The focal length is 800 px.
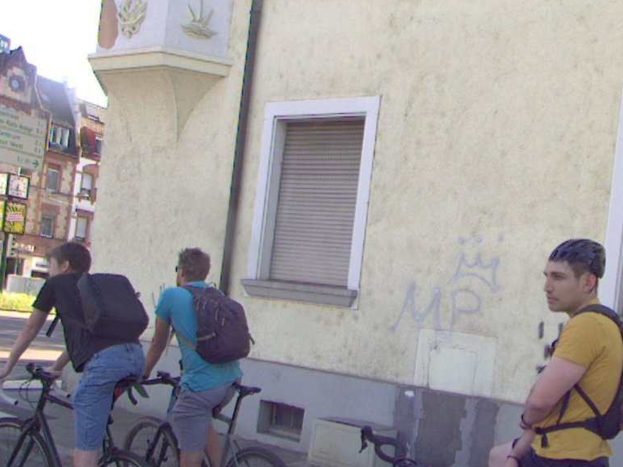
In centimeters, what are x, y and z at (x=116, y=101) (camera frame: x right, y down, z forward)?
(-243, -158, 1085)

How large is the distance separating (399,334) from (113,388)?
3.90 meters

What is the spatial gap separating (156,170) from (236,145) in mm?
1329

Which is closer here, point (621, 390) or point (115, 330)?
point (621, 390)

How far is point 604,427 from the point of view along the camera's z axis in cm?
309

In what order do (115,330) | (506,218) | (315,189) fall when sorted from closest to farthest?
1. (115,330)
2. (506,218)
3. (315,189)

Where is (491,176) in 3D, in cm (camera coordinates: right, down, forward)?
(167, -51, 740)

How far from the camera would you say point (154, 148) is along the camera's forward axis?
1030 centimetres

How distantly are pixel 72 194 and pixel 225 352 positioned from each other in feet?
222

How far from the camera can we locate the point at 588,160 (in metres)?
6.85

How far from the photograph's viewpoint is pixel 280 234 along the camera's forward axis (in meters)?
9.07

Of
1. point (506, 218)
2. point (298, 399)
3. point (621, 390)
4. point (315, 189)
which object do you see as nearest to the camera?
point (621, 390)

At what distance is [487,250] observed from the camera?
288 inches

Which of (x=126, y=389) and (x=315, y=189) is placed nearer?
(x=126, y=389)

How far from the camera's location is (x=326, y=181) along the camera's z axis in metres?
8.80

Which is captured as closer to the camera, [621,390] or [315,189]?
[621,390]

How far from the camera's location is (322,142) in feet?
29.2

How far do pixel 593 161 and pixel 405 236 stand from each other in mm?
1947

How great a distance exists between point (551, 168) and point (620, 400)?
167 inches

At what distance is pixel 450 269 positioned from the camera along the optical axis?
7523 mm

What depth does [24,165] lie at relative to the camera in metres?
11.6

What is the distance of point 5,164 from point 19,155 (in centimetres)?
23

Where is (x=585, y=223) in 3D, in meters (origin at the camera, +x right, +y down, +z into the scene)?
(2.36, -0.10, 6.77)
